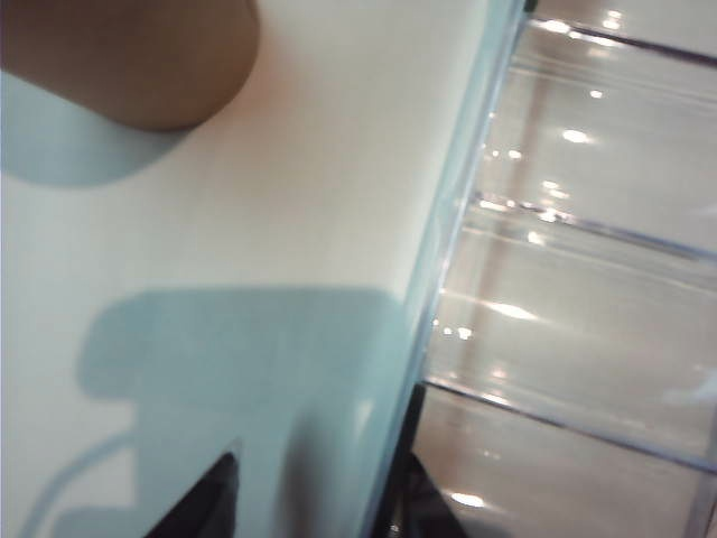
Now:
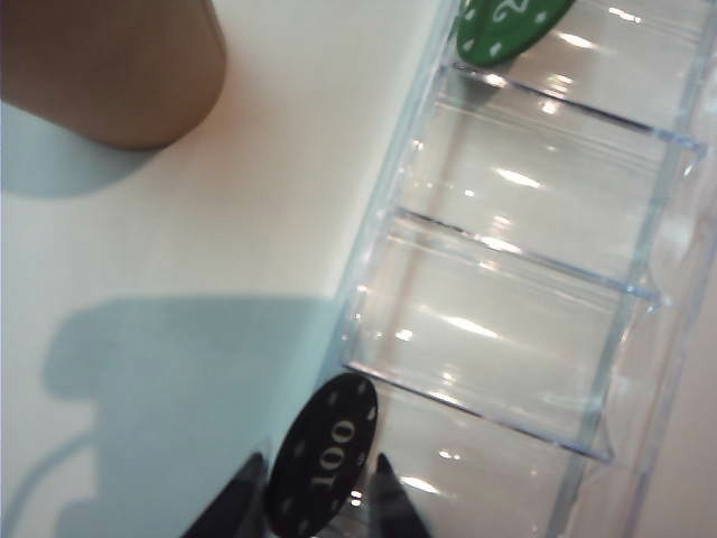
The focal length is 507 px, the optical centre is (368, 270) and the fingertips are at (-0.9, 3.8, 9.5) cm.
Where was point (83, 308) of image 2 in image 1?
[115, 302]
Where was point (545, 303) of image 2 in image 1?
[653, 293]
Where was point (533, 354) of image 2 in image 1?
[643, 356]
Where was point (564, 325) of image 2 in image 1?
[678, 319]
